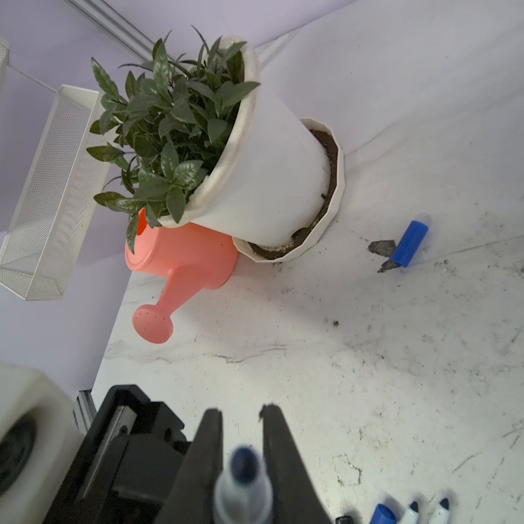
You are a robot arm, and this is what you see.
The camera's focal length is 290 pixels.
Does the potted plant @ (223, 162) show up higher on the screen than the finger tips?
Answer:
yes
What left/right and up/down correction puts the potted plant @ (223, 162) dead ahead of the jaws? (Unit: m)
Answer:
0.014 m left; 0.050 m up
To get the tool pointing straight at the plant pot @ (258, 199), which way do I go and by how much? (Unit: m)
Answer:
0.014 m right; 0.015 m up
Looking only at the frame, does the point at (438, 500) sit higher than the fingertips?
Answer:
no
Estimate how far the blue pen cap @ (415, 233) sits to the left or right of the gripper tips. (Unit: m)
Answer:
0.136 m right
